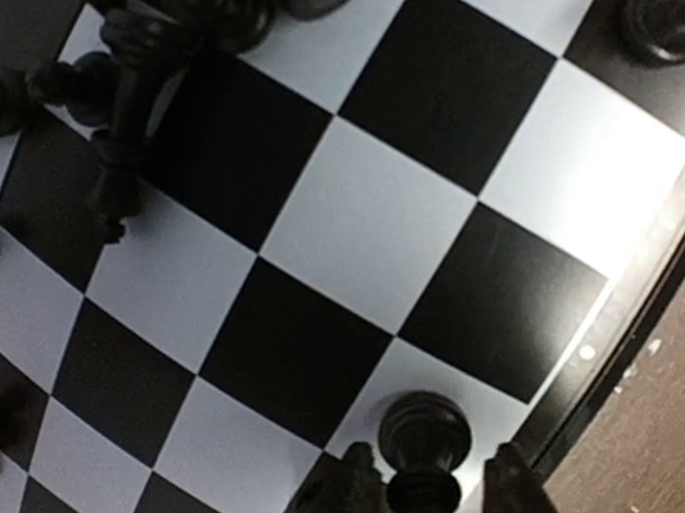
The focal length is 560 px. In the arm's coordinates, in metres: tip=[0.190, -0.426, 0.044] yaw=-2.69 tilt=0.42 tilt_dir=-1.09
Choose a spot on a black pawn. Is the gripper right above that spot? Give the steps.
Black pawn: pixel (424, 435)
Where the gripper would land: (433, 469)
Offset right in the image: about -0.002 m
Offset up in the image: about 0.007 m
Image right, in the arm's axes = (cos(yaw), sin(yaw)) = (cos(-2.69), sin(-2.69)) = (-0.900, -0.436)
Image up, in the arm's axes = (-sin(yaw), cos(yaw)) = (0.436, -0.900)
Move = offset right * image right + offset up * image up = -0.002 * (-0.900, -0.436) + 0.007 * (0.436, -0.900) = (0.005, -0.005) m
Goal = tip + move = (0.190, -0.426) + (0.005, -0.005) = (0.195, -0.431) m
Distance to move = sqrt(0.005^2 + (-0.005)^2) = 0.007 m
Lined up (within 0.02 m)? 0.007 < 0.02, so yes
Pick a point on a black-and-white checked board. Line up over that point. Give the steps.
Black-and-white checked board: pixel (436, 191)
Where the gripper would land: (433, 469)
Offset right in the image: about 0.000 m
Offset up in the image: about 0.050 m
Image right, in the arm's axes = (cos(yaw), sin(yaw)) = (cos(-2.69), sin(-2.69)) = (-0.900, -0.436)
Image up, in the arm's axes = (-sin(yaw), cos(yaw)) = (0.436, -0.900)
Move = offset right * image right + offset up * image up = 0.000 * (-0.900, -0.436) + 0.050 * (0.436, -0.900) = (0.022, -0.045) m
Goal = tip + move = (0.190, -0.426) + (0.022, -0.045) = (0.212, -0.471) m
Distance to move = sqrt(0.022^2 + (-0.045)^2) = 0.050 m
Lined up already (within 0.02 m)? 0.050 >= 0.02, so no
